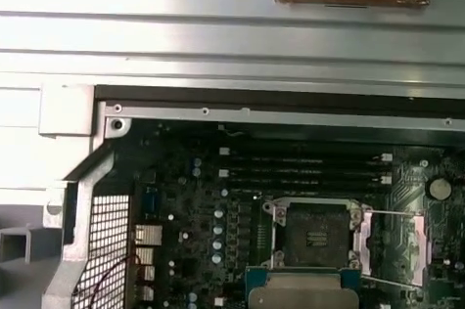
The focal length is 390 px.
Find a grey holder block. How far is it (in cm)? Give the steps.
Position in the image: (36, 243)
Opposite edges: (28, 228), (28, 263)
Span in the image = 263 - 228 = 35 px
Real span ≈ 3.1 cm
Depth = focal length × real span / span in the image = 390 × 3.1 / 35 = 34.5 cm
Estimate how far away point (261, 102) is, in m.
0.219
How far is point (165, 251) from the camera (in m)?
0.356
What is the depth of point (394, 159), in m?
0.364
